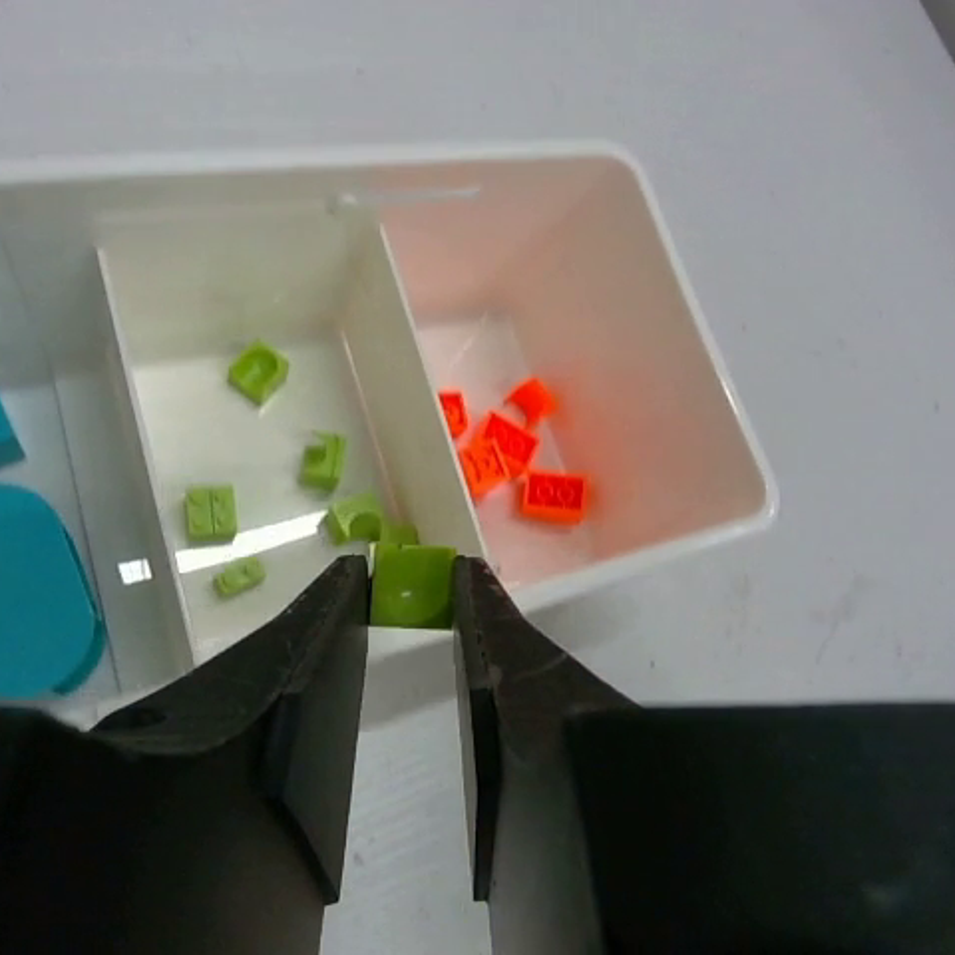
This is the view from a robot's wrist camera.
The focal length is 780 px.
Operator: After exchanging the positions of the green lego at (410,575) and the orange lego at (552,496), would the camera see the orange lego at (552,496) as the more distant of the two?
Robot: No.
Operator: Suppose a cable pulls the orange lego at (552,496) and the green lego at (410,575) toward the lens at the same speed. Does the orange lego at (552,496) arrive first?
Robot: No.
